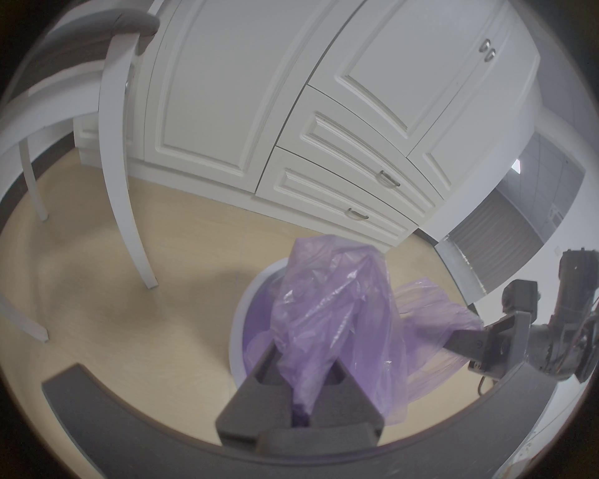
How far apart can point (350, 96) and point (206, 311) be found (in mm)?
633

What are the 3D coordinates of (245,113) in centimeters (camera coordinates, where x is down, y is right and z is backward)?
(-32.6, -13.9, -33.8)

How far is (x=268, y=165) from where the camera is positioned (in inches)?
18.02

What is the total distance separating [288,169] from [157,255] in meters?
0.438

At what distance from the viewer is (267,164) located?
456mm

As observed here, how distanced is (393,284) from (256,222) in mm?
745

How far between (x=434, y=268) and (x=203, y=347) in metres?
1.861

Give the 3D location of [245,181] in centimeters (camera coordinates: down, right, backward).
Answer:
(-18.8, -17.5, -49.2)

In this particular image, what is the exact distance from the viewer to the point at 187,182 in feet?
1.524

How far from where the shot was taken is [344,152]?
0.443m

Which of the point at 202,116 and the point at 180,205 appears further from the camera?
the point at 180,205

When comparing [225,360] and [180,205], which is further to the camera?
[180,205]

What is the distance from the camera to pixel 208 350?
26.4 centimetres

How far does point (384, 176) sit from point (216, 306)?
633mm

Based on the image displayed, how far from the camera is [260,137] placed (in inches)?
15.50

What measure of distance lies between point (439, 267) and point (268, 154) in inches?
79.06

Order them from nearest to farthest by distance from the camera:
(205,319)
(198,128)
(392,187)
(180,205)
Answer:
(205,319) → (198,128) → (180,205) → (392,187)

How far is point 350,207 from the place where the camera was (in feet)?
1.992

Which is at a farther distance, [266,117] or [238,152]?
[238,152]

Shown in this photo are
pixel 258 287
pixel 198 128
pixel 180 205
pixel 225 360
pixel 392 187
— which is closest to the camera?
pixel 258 287

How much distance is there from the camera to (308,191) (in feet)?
1.771

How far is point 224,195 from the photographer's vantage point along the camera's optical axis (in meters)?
0.527

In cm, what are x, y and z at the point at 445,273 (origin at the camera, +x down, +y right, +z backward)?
(39.5, 169.3, -145.6)
